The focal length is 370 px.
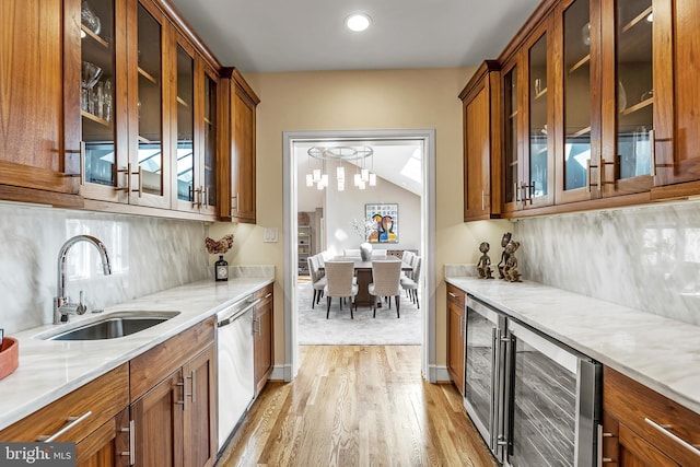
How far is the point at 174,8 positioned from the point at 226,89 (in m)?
0.74

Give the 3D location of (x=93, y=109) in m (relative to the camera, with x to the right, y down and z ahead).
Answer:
(-0.98, -0.47, 1.40)

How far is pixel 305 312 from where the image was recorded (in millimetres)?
5961

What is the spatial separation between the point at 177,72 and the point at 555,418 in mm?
2474

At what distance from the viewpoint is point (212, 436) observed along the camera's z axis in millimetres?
1925

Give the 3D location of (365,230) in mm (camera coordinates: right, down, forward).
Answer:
(465, -96, 10781)

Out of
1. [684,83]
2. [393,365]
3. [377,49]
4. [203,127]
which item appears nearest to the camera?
[684,83]

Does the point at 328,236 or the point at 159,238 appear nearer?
the point at 159,238

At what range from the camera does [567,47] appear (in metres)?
1.85

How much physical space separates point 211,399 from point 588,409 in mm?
1683

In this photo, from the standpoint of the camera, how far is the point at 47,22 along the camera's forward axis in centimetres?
112

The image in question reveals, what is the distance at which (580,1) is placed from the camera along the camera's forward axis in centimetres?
174

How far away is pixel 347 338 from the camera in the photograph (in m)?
4.51

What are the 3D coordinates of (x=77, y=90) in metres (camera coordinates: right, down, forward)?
(-0.92, -0.48, 1.24)

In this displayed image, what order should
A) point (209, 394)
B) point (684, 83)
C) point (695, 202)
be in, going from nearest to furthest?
point (684, 83) → point (695, 202) → point (209, 394)

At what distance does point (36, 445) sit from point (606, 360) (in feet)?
5.11

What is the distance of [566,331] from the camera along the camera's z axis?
54.3 inches

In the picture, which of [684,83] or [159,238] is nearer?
[684,83]

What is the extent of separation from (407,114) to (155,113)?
2.04 meters

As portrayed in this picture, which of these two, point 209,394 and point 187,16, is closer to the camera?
point 209,394

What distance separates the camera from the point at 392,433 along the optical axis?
237 centimetres

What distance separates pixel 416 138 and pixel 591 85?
1.65 m

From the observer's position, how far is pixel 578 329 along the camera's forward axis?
141 cm
